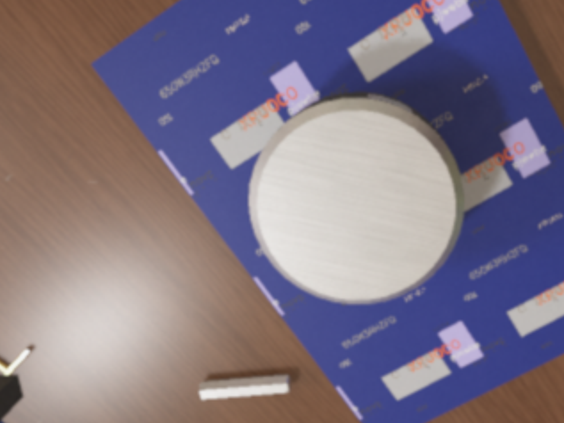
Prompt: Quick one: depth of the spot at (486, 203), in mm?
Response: 233

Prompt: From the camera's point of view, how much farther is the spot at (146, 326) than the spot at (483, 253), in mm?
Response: 53

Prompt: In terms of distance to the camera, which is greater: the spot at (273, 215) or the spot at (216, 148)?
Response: spot at (216, 148)

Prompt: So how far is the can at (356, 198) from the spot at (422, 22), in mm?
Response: 78

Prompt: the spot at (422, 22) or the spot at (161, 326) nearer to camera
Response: spot at (422, 22)

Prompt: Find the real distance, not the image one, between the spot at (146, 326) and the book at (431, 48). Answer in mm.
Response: 195

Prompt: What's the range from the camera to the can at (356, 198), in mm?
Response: 207

